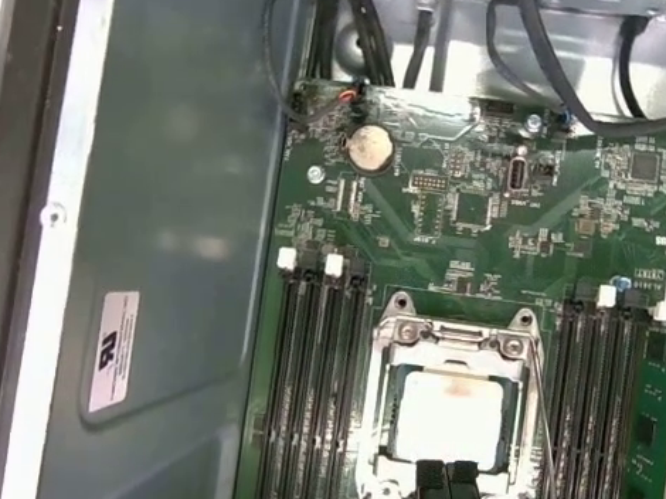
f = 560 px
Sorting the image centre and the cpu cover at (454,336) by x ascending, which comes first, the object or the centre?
the centre
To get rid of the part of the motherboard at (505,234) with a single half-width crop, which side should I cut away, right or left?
right
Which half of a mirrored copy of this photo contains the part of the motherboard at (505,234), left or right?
left
